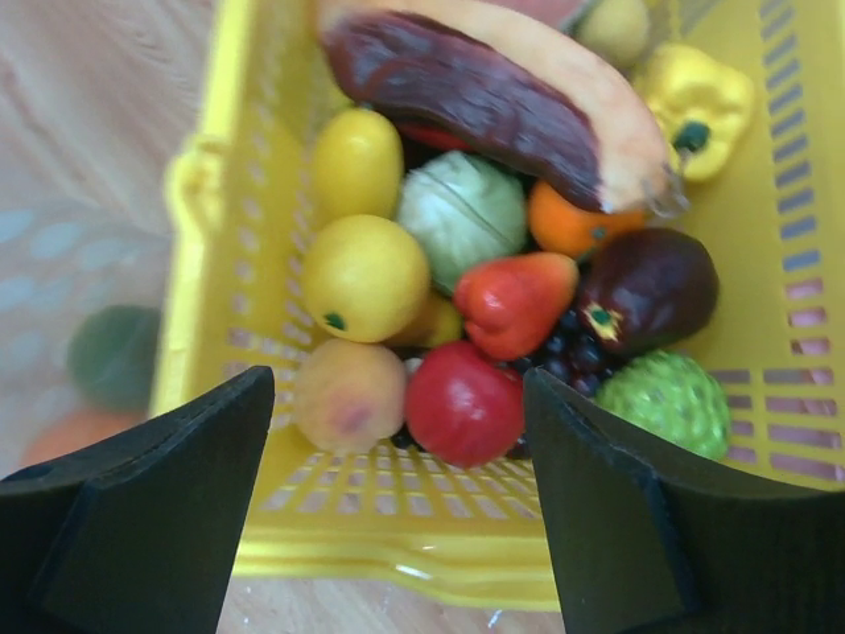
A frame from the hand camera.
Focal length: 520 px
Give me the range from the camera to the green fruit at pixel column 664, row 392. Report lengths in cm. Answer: 28.4
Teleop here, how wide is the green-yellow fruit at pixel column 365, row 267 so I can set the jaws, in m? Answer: 0.078
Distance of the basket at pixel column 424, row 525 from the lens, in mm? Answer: 203
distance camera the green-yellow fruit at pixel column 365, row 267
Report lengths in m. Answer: 0.303
